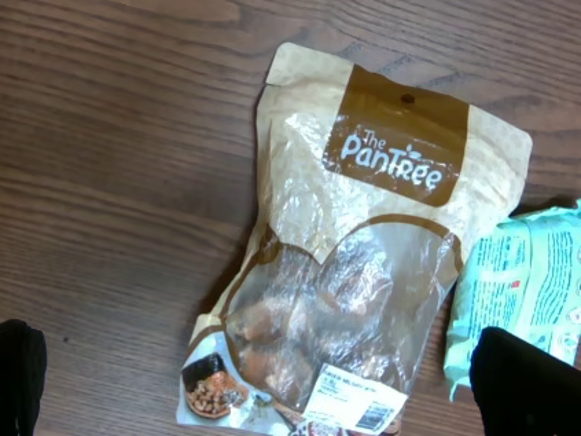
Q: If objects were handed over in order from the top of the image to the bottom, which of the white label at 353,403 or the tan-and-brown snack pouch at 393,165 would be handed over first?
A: The tan-and-brown snack pouch
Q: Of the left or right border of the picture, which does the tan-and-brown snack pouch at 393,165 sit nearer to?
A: Right
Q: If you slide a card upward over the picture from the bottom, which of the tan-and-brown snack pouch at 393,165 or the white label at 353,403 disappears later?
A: The tan-and-brown snack pouch
